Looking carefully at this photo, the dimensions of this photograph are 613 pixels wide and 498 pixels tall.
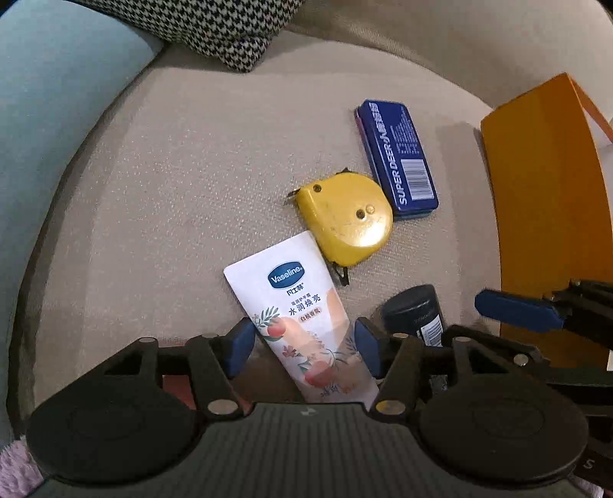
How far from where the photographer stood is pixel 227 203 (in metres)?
0.152

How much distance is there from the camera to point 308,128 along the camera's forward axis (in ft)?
0.578

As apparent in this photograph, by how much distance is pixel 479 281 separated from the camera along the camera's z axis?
20.2 cm

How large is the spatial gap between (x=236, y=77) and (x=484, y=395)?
0.723 ft

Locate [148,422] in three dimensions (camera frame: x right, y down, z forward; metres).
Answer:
(-0.037, 0.038, 0.048)

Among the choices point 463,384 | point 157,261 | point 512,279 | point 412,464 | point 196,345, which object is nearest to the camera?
point 412,464

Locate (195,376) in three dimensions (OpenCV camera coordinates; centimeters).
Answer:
(-3.3, 3.4, 7.1)

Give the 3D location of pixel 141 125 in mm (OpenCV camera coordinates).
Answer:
(-107, -82, 143)

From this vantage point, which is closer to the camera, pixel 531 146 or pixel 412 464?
pixel 412 464

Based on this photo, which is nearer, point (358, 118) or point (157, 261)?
point (157, 261)

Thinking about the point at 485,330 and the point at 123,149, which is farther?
the point at 485,330

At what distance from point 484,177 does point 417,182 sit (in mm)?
105

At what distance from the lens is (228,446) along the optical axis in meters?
0.047

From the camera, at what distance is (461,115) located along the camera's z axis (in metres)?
0.230

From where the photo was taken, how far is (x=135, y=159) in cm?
13.9

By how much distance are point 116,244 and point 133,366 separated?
8.5 cm

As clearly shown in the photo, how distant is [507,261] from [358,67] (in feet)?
0.693

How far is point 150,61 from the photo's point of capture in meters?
0.150

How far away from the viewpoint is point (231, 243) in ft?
0.490

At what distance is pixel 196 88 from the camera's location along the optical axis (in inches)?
6.23

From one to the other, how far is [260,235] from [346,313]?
0.068 meters

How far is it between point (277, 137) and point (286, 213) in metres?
0.051

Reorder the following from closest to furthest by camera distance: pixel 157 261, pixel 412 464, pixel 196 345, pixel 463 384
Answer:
pixel 412 464 < pixel 463 384 < pixel 196 345 < pixel 157 261
